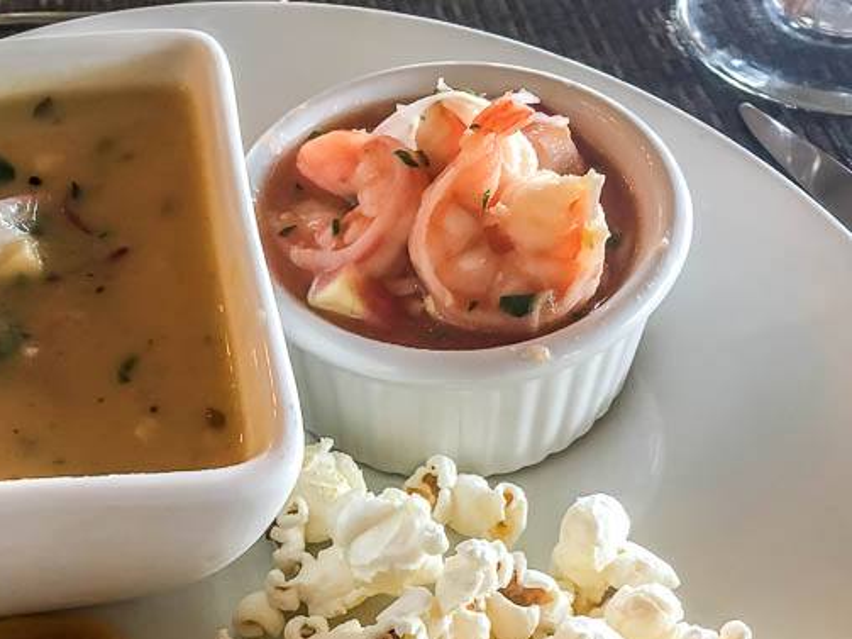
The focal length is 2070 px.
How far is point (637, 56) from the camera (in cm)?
50.7
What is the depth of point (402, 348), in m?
0.390
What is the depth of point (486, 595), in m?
0.362
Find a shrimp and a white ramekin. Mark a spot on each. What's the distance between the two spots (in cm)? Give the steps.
Shrimp: at (507, 233), depth ~ 39.2 cm
White ramekin: at (503, 377), depth ~ 38.4 cm
Gap in the image plane ~ 2.8 cm
Depth gap = 39.2 - 38.4 = 0.8 cm
Total distance = sqrt(gap in the image plane**2 + depth gap**2) = sqrt(2.8**2 + 0.8**2) = 2.9 cm
